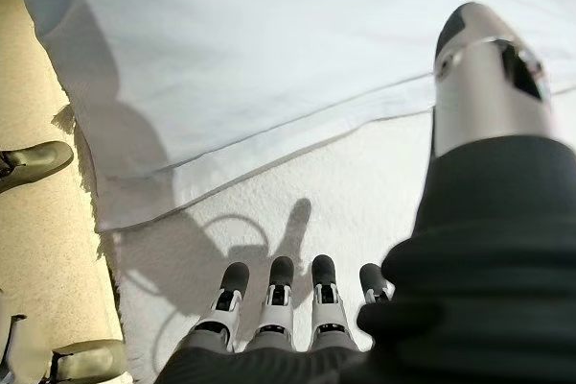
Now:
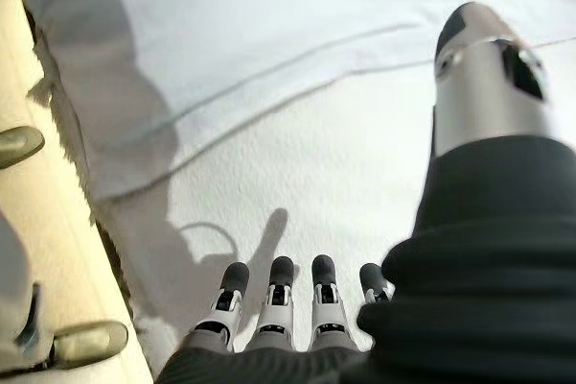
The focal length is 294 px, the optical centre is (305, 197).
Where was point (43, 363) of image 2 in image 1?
[46, 381]
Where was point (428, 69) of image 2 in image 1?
hidden
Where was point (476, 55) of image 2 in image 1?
on the gripper
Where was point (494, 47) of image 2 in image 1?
on the gripper
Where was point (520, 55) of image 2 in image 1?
on the gripper
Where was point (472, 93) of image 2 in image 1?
on the gripper
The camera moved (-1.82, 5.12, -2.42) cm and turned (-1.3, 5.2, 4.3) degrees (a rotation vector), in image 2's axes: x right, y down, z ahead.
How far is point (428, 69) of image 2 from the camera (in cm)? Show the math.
Match in image 1: hidden, so can't triangulate
Estimated depth ≈ 42.1 cm
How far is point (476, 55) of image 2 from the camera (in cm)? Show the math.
Match in image 1: it moves with the camera, so can't triangulate
Estimated depth ≈ 6.5 cm
